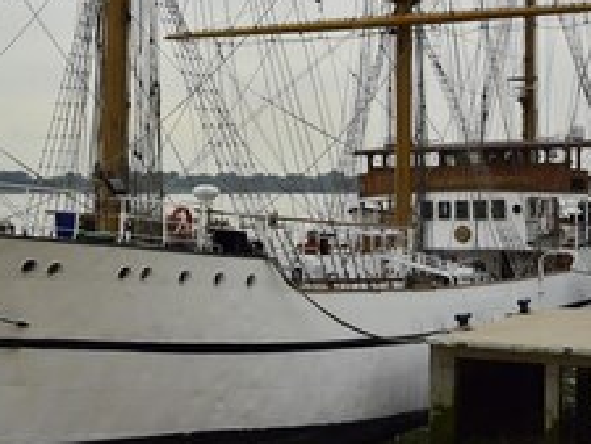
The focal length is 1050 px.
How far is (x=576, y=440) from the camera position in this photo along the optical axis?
1718cm

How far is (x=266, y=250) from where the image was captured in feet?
51.7

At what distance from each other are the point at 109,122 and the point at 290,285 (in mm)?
3552

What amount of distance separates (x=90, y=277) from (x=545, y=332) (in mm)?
8117

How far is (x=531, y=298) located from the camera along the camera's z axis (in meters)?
23.7

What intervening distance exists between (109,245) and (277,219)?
3.76 metres

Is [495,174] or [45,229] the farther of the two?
[495,174]

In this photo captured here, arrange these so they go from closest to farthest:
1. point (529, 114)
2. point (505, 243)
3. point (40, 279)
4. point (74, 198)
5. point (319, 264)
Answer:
point (40, 279)
point (74, 198)
point (319, 264)
point (505, 243)
point (529, 114)

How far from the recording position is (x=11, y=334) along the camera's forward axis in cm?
1177

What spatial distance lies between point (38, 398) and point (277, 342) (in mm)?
3951

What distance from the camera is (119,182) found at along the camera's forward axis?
15031 millimetres

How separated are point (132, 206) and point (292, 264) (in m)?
3.27

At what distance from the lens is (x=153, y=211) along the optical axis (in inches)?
614

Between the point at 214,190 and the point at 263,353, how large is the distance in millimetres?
2391

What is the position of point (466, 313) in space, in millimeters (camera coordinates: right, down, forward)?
(3153, 1695, 20466)

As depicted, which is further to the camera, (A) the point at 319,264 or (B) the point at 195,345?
(A) the point at 319,264

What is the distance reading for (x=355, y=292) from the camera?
54.3 ft

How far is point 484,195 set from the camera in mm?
25448

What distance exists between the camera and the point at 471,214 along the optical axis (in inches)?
996

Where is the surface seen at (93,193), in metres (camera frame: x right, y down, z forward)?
(-2.94, -0.41, 15.06)

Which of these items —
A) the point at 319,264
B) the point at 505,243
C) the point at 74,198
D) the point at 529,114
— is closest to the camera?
the point at 74,198

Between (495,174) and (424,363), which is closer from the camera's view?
(424,363)

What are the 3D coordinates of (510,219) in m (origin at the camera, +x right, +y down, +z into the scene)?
(4.93, -0.10, 25.21)
